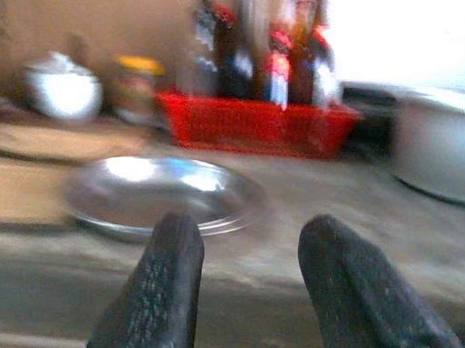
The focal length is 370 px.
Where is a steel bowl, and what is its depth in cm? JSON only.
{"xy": [118, 195], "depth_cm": 36.4}
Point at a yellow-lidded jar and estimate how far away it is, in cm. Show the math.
Position in the image: (139, 74)
Endpoints: (136, 123), (140, 57)
Span in the image = sqrt((140 - 136)^2 + (123 - 57)^2) = 66 px
Physical span ≈ 11.8 cm
Depth = focal length * physical span / span in the image = 370 * 11.8 / 66 = 66.2 cm
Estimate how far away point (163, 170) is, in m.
0.407
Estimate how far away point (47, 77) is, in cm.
63.2
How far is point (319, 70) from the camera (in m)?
0.552
